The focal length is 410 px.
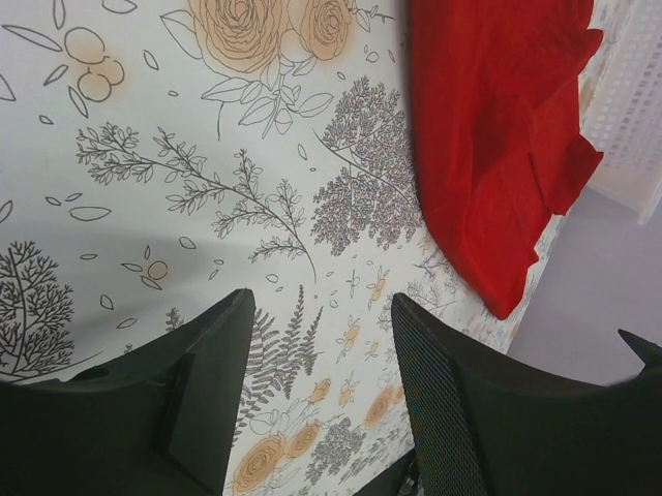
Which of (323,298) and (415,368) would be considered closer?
(415,368)

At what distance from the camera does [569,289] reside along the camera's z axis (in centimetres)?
72.2

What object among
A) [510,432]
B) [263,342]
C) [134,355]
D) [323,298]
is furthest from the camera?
[323,298]

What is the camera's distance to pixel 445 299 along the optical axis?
38.0 centimetres

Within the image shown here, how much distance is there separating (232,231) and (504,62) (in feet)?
0.67

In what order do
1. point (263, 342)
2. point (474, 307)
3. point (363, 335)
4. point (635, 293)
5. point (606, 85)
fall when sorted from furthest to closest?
point (635, 293) > point (606, 85) > point (474, 307) > point (363, 335) > point (263, 342)

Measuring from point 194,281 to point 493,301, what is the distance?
402 mm

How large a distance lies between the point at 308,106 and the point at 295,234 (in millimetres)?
57

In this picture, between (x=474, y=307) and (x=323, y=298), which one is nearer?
(x=323, y=298)

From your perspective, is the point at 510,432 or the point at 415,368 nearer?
the point at 510,432

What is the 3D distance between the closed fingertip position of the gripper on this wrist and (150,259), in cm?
6.1

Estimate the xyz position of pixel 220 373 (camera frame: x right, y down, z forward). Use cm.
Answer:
(-2.7, 3.2, 10.7)

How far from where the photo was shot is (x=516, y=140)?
0.26 metres

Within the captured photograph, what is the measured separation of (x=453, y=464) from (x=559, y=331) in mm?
777

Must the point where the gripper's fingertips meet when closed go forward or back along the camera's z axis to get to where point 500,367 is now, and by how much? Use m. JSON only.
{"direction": "back", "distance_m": 0.069}

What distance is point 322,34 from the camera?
0.519 ft

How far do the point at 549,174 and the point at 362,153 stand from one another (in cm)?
35.5

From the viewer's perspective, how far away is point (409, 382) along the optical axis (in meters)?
0.12

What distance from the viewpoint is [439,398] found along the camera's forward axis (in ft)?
0.28

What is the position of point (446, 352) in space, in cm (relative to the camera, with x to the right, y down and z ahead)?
(2.7, 2.2, 8.8)

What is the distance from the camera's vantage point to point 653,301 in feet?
2.15

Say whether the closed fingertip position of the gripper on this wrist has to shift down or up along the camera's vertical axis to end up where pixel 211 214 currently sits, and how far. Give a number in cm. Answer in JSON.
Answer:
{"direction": "up", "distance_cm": 3.2}

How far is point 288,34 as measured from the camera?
5.78 inches

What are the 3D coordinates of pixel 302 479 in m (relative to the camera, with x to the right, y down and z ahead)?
(-0.015, 0.169, 0.299)

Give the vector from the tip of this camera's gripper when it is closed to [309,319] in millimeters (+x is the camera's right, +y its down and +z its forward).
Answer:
(-6, 20, 77)

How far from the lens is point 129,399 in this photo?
0.06 meters

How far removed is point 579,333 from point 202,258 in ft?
2.51
